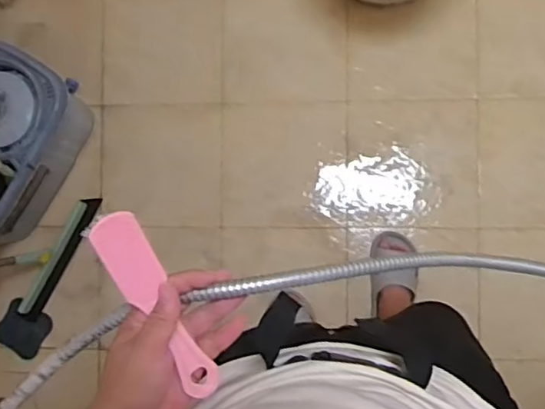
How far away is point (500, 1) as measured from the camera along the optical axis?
4.437ft

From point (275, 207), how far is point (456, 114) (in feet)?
1.497

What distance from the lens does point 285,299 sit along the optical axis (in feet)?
2.457

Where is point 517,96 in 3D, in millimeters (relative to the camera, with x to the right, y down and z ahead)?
(545, -240, 1348)

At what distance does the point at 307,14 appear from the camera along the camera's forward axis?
1383 mm

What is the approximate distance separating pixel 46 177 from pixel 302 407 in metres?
1.114

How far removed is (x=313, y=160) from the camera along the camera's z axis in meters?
1.389

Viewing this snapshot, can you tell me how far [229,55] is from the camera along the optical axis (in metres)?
1.408

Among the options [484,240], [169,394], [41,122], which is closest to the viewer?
[169,394]

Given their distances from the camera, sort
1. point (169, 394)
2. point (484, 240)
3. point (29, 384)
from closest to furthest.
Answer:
1. point (169, 394)
2. point (29, 384)
3. point (484, 240)

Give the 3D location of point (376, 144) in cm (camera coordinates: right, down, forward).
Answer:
(23.9, -13.9, 138.6)

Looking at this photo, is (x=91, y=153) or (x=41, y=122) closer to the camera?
(x=41, y=122)

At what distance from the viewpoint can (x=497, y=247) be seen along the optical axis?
4.406 ft

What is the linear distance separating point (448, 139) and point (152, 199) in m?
0.694

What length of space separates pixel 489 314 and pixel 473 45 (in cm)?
59.9

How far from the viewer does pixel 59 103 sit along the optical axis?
1.214 meters

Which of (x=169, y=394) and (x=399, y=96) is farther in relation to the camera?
(x=399, y=96)

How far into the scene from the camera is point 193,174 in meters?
1.398

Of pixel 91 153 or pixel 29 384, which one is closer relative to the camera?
pixel 29 384

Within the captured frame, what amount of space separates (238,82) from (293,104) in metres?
0.140

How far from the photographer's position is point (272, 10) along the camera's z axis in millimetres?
1391

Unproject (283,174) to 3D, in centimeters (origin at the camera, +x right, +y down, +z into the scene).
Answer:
(2.6, -7.0, 139.1)

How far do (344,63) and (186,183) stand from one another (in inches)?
17.99
